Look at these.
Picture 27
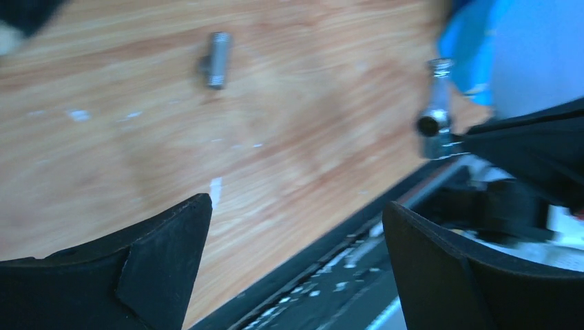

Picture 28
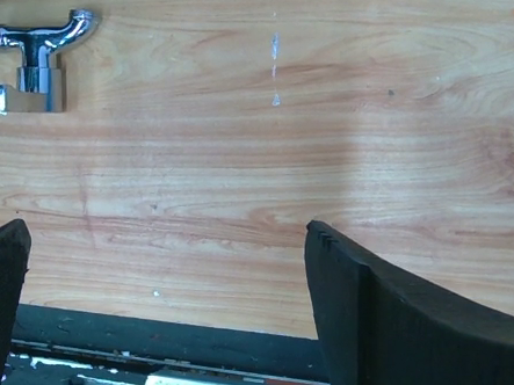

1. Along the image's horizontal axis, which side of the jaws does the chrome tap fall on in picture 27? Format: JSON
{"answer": "right"}
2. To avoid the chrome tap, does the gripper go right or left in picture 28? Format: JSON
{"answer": "right"}
